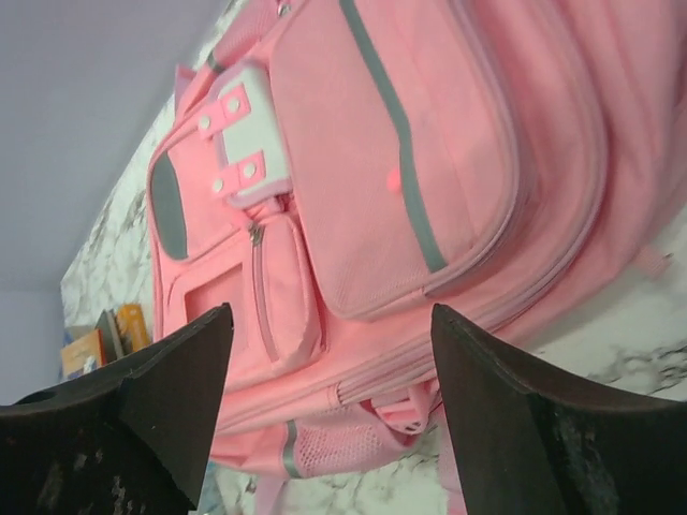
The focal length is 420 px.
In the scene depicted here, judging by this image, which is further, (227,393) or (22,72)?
(22,72)

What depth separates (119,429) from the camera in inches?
3.00

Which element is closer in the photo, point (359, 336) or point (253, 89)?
point (359, 336)

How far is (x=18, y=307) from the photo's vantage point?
85.2 centimetres

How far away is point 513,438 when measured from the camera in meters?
0.075

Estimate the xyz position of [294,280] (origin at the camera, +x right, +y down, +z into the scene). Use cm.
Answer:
(-3.4, 1.3, 27.6)

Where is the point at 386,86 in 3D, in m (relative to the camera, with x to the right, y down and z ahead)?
(0.022, -0.096, 0.231)

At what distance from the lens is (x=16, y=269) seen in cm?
80.9

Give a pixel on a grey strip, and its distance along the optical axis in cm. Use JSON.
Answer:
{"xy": [398, 129], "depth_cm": 22.9}

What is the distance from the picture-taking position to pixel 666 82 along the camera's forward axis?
0.155 metres

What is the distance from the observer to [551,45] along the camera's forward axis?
0.613 feet

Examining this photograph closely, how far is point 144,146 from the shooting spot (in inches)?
24.46

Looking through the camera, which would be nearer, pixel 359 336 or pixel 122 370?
pixel 122 370

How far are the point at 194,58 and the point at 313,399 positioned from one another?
18.62 inches

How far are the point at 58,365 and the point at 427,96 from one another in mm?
939

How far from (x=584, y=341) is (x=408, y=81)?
0.169 meters

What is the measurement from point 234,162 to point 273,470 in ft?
0.755

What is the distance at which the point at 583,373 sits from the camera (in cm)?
22.5
